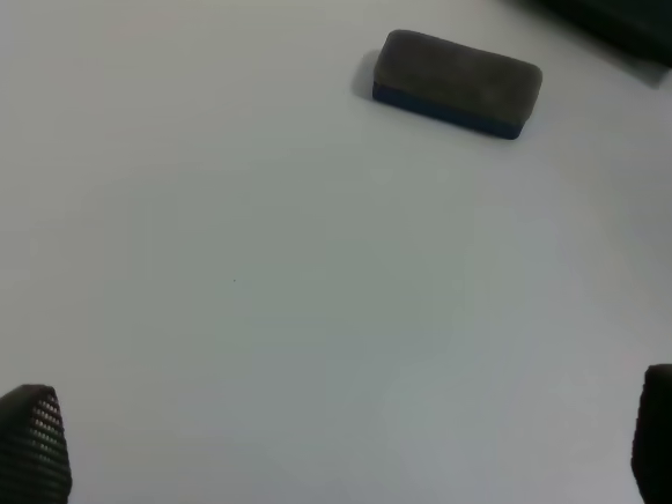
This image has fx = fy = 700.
how far is the point at (214,423) from the point at (644,127) in real life
Round it. Tell me briefly. Answer: 36 centimetres
the point at (214,423) vs the point at (205,195), which is further away
Answer in a sentence. Answer: My answer is the point at (205,195).
What's the camera depth reading for the point at (32,283)? Round it. Answer in a sentence. Answer: I'd say 41 centimetres.
Compute the depth of the point at (543,82) in camera coordinates. Round it. Tell me briefly. Answer: 53 centimetres or so.
Along the viewing direction, how far away is the point at (595,198)? Round it. Tell me briefly. Answer: Maybe 47 centimetres.
How far apart are the point at (205,195) and the point at (32,283) in real space, point to point? Round it. Tell me briefly. Answer: Estimated: 11 centimetres.
So how far is the point at (543,82) from the point at (48,53)? Round it. Tell me briefly. Answer: Looks like 36 centimetres.
Give me the range from the camera to the point at (644,127). Round it. Answer in a sentence. Answer: That's 51 centimetres.
